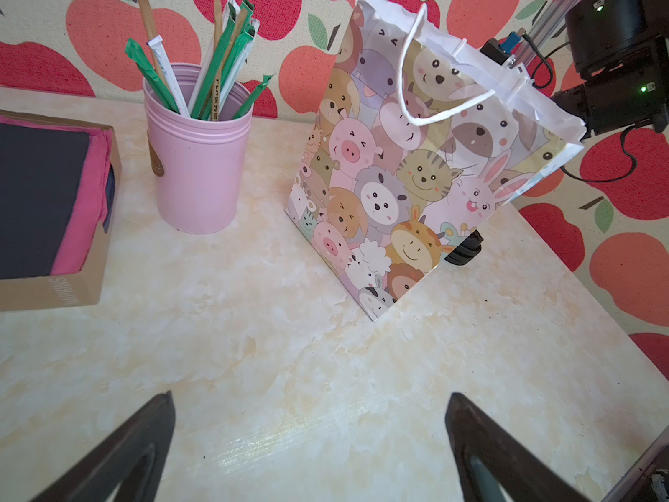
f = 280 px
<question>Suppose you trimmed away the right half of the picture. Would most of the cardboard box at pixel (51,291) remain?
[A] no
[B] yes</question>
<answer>B</answer>
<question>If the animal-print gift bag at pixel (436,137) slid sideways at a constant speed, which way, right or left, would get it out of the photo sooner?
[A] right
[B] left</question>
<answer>A</answer>
